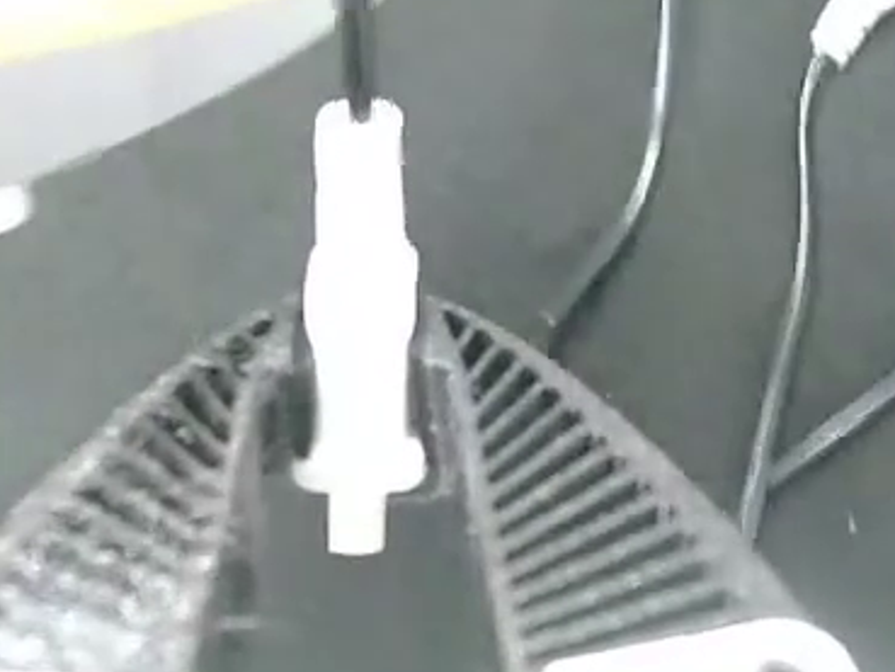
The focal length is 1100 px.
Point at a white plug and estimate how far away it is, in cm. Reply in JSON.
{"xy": [357, 229], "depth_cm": 12.8}
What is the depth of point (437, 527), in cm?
24.2
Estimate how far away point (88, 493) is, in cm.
9.7
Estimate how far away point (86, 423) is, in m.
0.258
